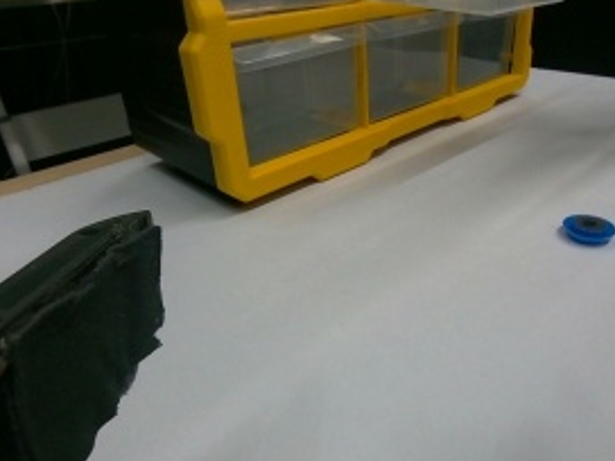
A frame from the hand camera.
How far are the blue disc at (586, 229) and the cabinet at (328, 91) from each other (centimetres)? Reply in plain English. Answer: The segment joining the blue disc at (586, 229) and the cabinet at (328, 91) has a length of 20.2 centimeters.
Point (322, 231) and point (118, 231): which is further from the camera? Reply in plain English. Answer: Of point (322, 231) and point (118, 231), the one farther from the camera is point (322, 231).
Compare point (111, 369) with the cabinet at (328, 91): which one is closer to the camera? Reply in plain English. Answer: Weighing point (111, 369) against the cabinet at (328, 91) for camera distance, the nearer is point (111, 369).
Tell me the distance between the camera and the blue disc at (586, 229). In centimetres, please. Reply in plain English. Answer: The z-distance from the camera to the blue disc at (586, 229) is 26.8 centimeters.
How much distance lies between point (118, 231) and point (111, 369), point to point (centimetres)? Reply in plain English. Answer: The estimated distance from point (111, 369) to point (118, 231) is 2.2 centimeters.
If I'm looking through this camera, how far away is point (111, 389) (centimetres)? Reply in plain English. Answer: The scene depth at point (111, 389) is 7.9 centimeters.
Give me the depth of point (150, 202). In centimetres, please. Reply in plain English. Answer: Point (150, 202) lies at roughly 36.6 centimeters from the camera.
Which is closest to the camera between point (304, 14) and point (39, 57)? Reply in plain English. Answer: For point (304, 14) versus point (39, 57), closer to the camera is point (304, 14).
